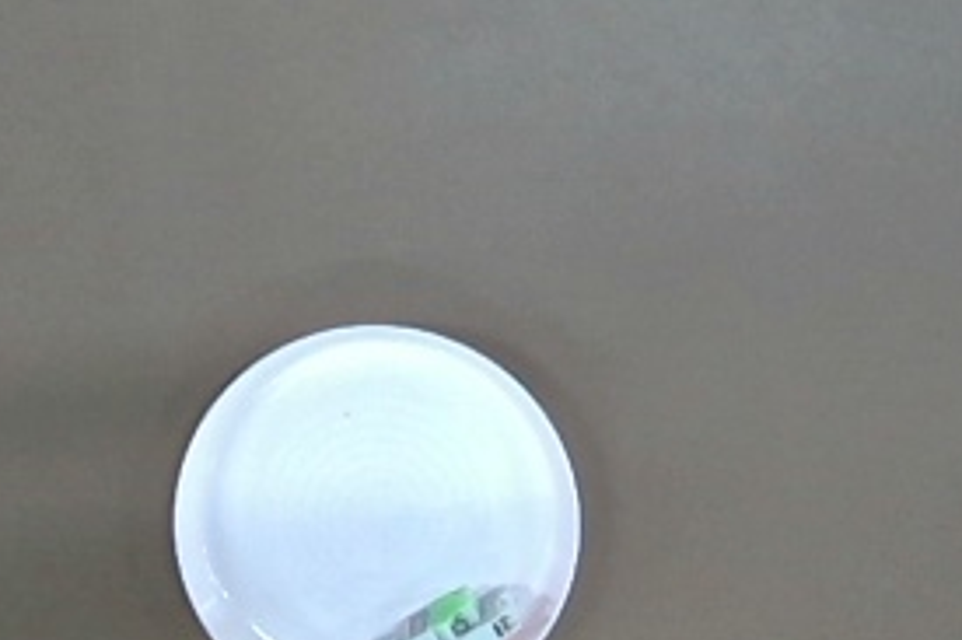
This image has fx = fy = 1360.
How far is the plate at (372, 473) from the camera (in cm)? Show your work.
Actual span ≈ 18.4 cm
Edges: (176, 524), (578, 524)
Span in pixels = 578 − 176 = 402 px
Depth = focal length × actual span / span in pixels = 1360 × 18.4 / 402 = 62.2 cm
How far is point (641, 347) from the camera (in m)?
0.63
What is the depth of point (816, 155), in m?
0.62
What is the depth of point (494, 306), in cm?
62.6
